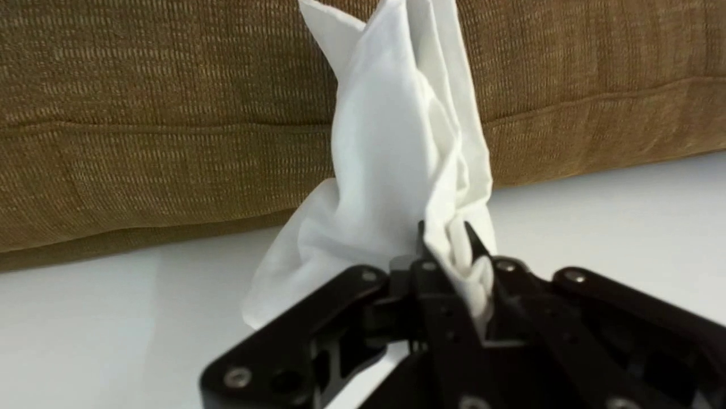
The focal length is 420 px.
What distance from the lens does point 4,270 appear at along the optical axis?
43.9 centimetres

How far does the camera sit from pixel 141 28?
0.312 m

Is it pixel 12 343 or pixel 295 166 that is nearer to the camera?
pixel 295 166

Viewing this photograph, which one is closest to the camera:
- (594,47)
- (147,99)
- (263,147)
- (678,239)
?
(147,99)

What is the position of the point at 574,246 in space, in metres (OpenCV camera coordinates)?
(0.283, 0.055, 0.565)

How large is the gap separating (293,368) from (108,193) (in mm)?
346

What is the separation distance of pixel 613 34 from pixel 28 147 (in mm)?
535

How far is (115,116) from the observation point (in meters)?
0.326

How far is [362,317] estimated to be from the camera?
0.374 ft

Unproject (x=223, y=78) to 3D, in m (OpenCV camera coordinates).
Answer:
(-0.116, -0.103, 0.338)

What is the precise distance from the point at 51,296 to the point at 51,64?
0.875 ft

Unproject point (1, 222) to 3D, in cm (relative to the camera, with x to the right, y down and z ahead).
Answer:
(-31.4, 1.4, 36.0)

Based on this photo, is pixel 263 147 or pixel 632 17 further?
pixel 632 17

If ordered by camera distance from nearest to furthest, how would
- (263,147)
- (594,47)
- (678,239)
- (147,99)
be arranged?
(147,99) < (263,147) < (594,47) < (678,239)

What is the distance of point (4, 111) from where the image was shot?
308mm

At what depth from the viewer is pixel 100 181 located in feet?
1.153

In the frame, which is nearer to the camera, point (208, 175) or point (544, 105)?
point (208, 175)

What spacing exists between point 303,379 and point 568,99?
436mm

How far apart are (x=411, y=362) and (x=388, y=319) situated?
31 mm

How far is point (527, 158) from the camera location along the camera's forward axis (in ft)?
1.505

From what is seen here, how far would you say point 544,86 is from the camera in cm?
41.7

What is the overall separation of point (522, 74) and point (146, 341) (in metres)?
0.476

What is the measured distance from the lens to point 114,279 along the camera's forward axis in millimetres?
454
